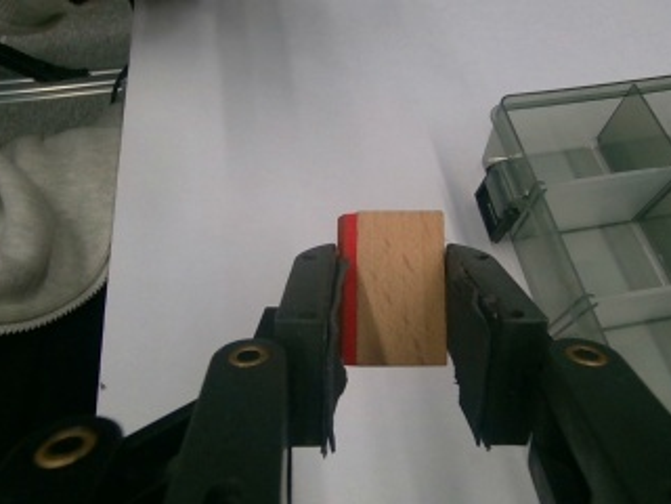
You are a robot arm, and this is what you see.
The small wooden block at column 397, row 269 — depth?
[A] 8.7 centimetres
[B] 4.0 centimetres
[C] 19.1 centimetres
A
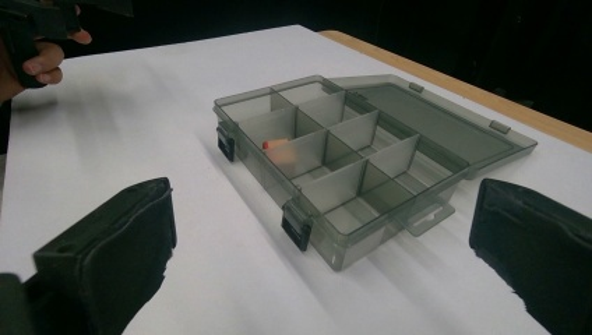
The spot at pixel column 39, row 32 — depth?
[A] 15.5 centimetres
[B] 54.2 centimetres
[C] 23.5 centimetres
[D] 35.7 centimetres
C
